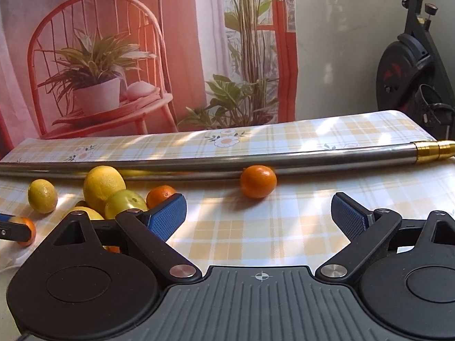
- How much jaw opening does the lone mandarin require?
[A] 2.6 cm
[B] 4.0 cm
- B
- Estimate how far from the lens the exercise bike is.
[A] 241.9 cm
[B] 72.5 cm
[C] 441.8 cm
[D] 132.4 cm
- B
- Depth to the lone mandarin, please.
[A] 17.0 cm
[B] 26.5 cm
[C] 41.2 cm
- B
